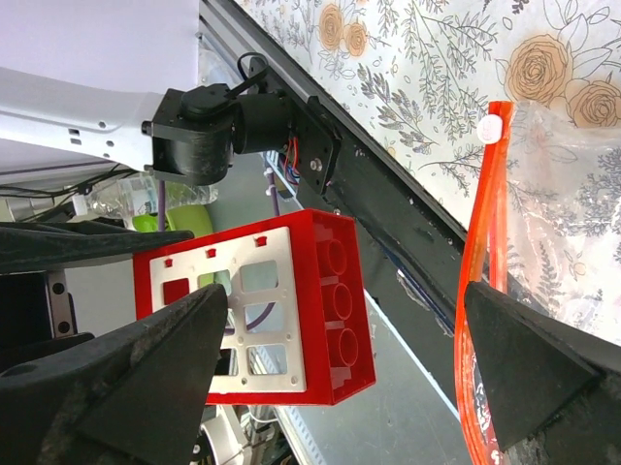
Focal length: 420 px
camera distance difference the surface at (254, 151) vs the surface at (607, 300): 9.6 in
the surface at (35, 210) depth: 28.7 in
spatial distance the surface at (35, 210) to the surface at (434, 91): 27.3 in
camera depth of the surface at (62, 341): 8.3 in
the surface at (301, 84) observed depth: 17.8 in
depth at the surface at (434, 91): 11.7 in
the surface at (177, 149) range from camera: 16.0 in
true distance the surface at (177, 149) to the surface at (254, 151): 3.4 in
